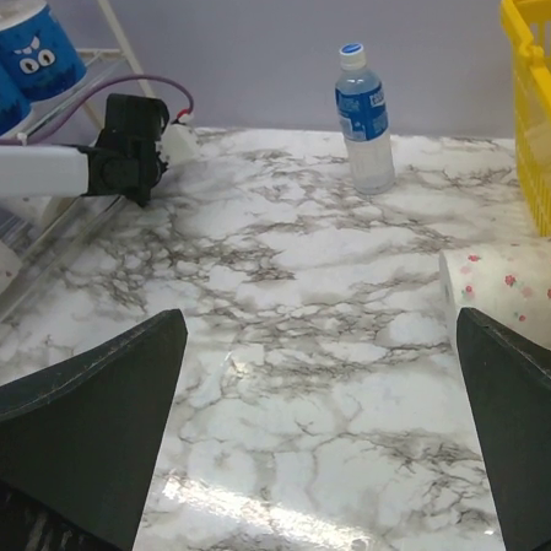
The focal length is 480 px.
Would the white red-dotted paper towel roll @ (523, 284) remain out ahead of the end effector after it moves 400 mm forward? Return a boolean.
False
Determine the left-right offset of the white red-dotted paper towel roll @ (523, 284) from the fingertips. Reply in plain English.
Looks like 177 mm to the right.
